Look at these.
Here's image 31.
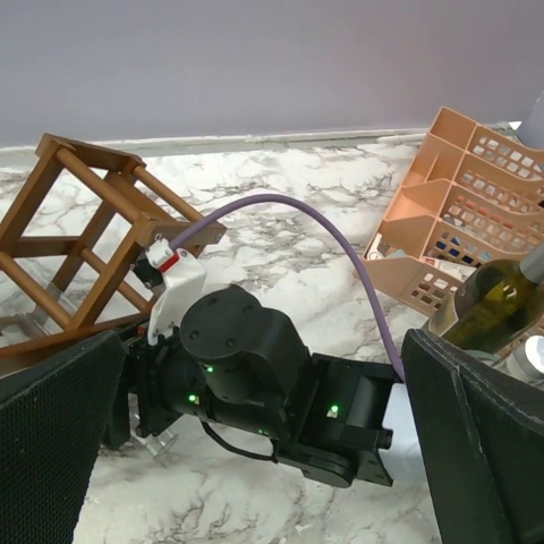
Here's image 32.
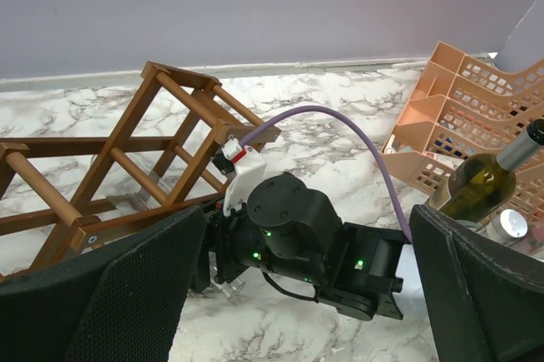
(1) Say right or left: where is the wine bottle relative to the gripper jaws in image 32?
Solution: right
